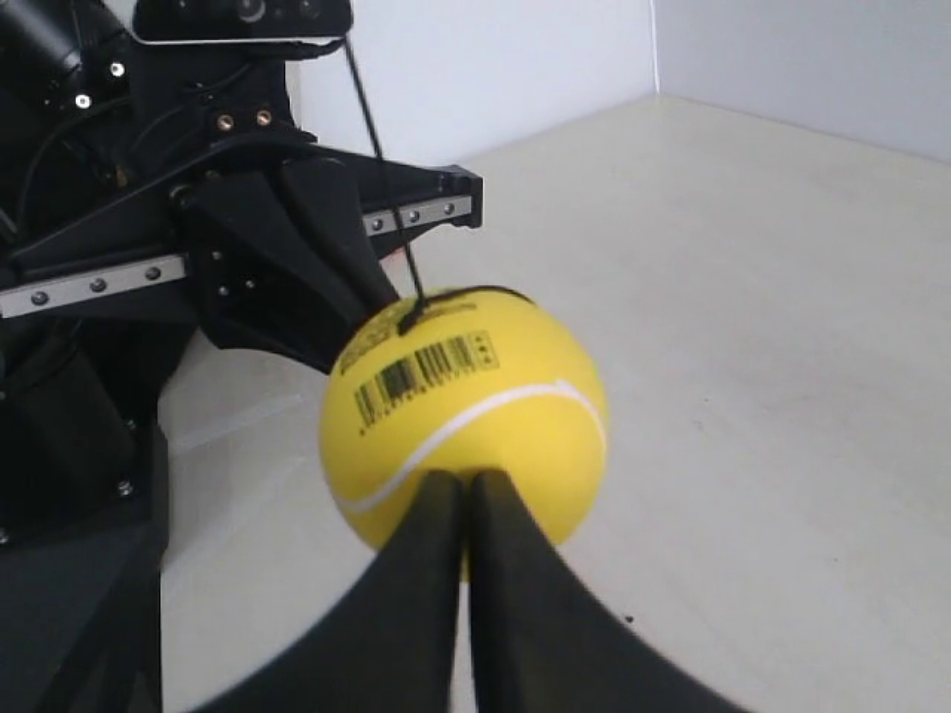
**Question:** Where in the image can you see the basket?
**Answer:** I can't spot any basket.

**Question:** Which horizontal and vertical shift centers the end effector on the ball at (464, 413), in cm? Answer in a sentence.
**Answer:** Slide 0.1 cm to the left and 1.9 cm up.

